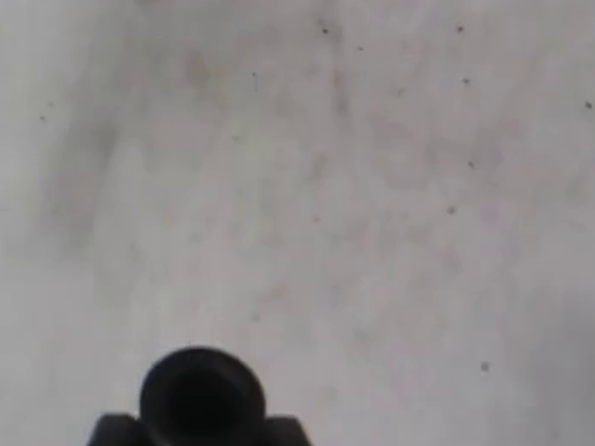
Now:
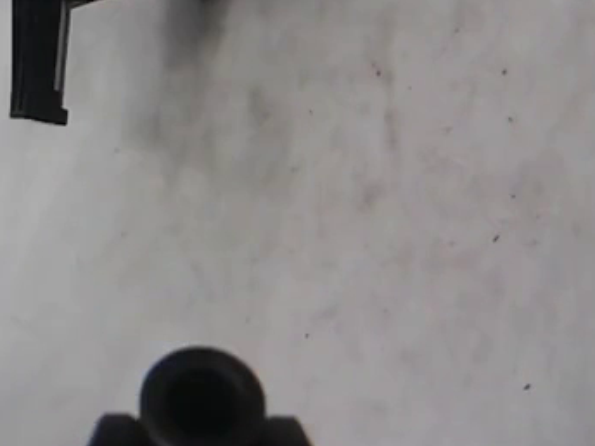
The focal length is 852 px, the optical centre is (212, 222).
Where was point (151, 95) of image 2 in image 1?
[79, 59]
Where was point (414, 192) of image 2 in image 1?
[365, 161]
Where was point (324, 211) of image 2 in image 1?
[269, 183]
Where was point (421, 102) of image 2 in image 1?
[370, 63]
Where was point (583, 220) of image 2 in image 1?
[546, 189]
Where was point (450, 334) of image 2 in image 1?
[406, 313]
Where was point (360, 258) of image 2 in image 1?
[309, 233]
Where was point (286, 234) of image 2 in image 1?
[229, 208]
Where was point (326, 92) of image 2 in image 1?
[268, 53]
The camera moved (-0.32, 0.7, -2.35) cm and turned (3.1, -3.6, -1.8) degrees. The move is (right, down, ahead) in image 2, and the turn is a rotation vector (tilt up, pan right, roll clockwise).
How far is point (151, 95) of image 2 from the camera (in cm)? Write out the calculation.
In image 1: (79, 59)
Lens distortion: small
Corrected for the turn = (79, 59) rotated by (-3.1, 3.6, 1.8) degrees = (139, 104)
Shift in x = 139 - 151 = -12 px
Pixels from centre = 139 - 212 = -73 px
Depth = (focal length * move right - pixels from centre * move ahead) / shift = (852 * (-0.32) - (-73) * (-2.35)) / (-12) = (-272.64 - 171.55) / (-12) = -444.19 / (-12) = 37.0 cm
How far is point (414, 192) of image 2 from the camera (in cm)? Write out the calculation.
In image 1: (365, 161)
Lens distortion: small
Corrected for the turn = (365, 161) rotated by (-3.1, 3.6, 1.8) degrees = (422, 212)
Shift in y = 212 - 192 = 20 px
Pixels from centre = 212 - 222 = -10 px
Depth = (focal length * move down - pixels from centre * move ahead) / shift = (852 * 0.7 - (-10) * (-2.35)) / 20 = (596.4 - 23.5) / 20 = 572.9 / 20 = 28.6 cm
